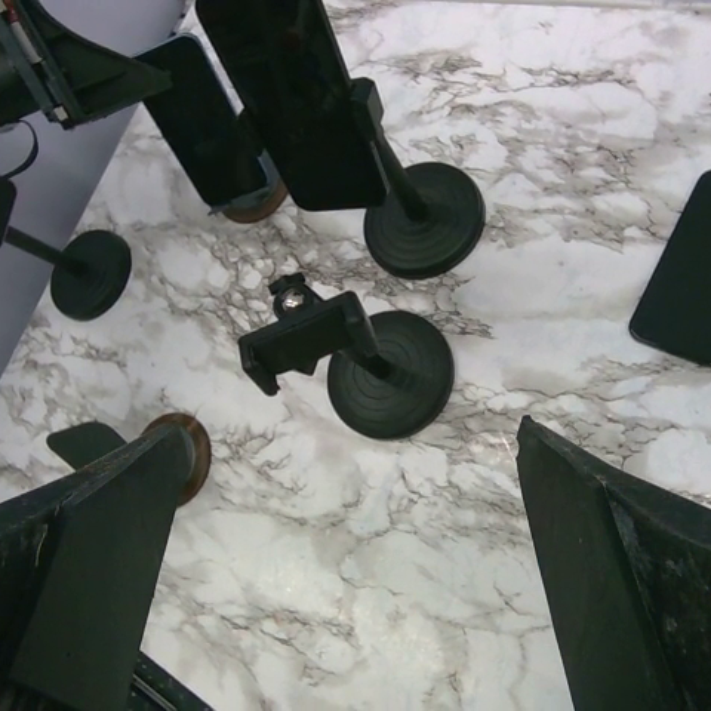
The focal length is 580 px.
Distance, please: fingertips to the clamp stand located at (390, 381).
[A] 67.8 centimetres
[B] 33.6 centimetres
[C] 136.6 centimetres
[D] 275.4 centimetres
B

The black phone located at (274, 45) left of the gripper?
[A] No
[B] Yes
B

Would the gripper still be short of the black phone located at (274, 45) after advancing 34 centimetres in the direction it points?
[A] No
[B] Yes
A

